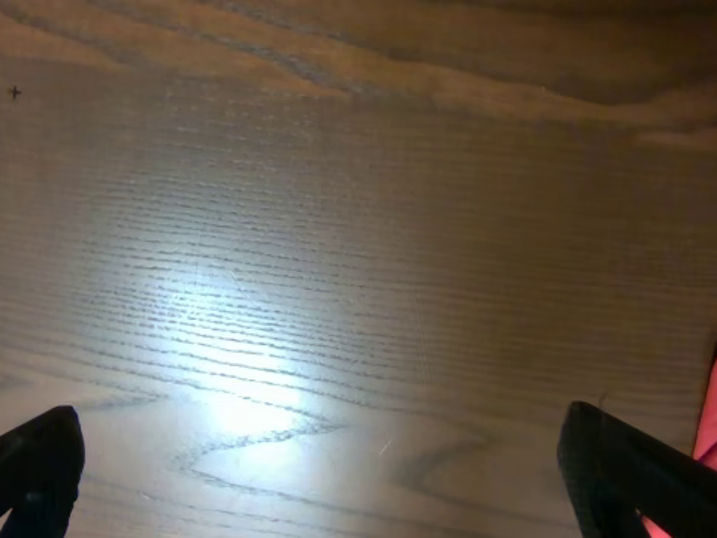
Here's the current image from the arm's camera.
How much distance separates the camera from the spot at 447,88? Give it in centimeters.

Depth: 23.2 cm.

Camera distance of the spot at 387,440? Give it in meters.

I'd say 0.293 m.

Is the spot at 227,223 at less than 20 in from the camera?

Yep.

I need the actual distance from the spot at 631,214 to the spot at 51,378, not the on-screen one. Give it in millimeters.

Roughly 331 mm.

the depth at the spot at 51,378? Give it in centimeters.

Approximately 27.0 cm.

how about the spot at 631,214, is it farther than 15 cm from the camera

Yep.

